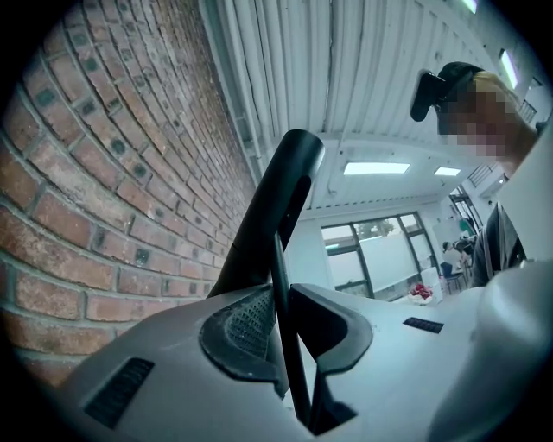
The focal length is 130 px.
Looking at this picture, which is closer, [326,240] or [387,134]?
[387,134]

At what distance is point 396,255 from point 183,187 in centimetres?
418.8

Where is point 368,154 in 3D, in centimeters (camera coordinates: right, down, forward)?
(139.9, -105.2, 169.9)

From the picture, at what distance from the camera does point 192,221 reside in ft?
1.34

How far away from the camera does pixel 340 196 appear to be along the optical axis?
2.71m

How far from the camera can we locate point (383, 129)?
130.3 cm

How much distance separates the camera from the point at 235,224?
0.82 meters

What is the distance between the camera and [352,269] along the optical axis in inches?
104.55

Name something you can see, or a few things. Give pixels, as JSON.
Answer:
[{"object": "shade", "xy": [263, 217]}, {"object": "thin stem", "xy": [293, 363]}]

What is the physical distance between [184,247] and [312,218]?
9.415 ft

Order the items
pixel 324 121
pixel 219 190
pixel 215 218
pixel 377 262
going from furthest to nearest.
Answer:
1. pixel 377 262
2. pixel 324 121
3. pixel 219 190
4. pixel 215 218

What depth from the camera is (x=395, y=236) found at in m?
2.90

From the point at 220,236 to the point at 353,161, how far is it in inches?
66.36

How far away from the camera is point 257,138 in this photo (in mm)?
1079

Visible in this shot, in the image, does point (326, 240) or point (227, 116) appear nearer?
point (227, 116)

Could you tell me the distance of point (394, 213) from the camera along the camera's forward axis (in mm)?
3067

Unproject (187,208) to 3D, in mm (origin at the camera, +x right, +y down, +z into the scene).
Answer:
(-313, -41, 387)

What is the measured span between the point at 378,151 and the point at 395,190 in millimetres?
1704
